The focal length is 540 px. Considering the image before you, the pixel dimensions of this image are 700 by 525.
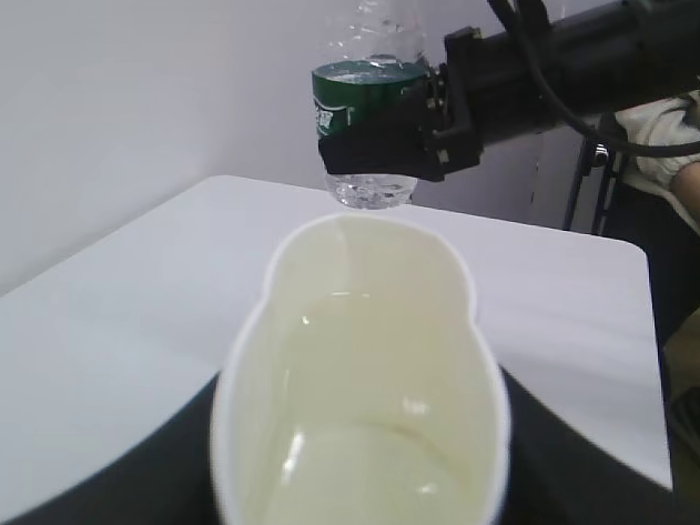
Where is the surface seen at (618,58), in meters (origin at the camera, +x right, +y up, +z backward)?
(0.128, 0.098, -0.260)

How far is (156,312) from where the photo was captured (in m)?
0.514

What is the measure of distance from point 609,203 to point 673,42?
1.155 meters

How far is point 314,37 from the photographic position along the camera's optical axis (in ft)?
3.316

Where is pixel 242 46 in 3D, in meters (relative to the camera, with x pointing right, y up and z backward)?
(-0.161, 0.324, -0.812)

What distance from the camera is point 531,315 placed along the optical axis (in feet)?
1.664

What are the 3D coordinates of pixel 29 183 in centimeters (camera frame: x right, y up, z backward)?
(-32.2, 7.9, -55.2)

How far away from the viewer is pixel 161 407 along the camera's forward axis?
1.349 feet

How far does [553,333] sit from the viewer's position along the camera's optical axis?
0.484 meters

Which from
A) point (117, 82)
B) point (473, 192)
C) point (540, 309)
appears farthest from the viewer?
point (473, 192)

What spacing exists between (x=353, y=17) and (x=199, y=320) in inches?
12.31

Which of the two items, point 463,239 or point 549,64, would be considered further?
point 463,239

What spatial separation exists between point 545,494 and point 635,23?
260 mm

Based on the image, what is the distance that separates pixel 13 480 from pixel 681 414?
146.5cm

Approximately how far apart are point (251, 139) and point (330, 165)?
61.6 cm

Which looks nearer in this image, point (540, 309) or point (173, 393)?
point (173, 393)

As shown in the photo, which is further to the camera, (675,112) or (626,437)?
(675,112)

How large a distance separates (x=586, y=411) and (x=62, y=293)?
19.00 inches

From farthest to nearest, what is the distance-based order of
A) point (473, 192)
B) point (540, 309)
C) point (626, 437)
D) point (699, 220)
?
point (473, 192) > point (699, 220) > point (540, 309) > point (626, 437)

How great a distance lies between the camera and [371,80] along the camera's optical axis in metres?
0.296

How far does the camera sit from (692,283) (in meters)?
1.082

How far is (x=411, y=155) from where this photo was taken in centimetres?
29.0

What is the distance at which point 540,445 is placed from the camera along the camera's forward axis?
8.0 cm
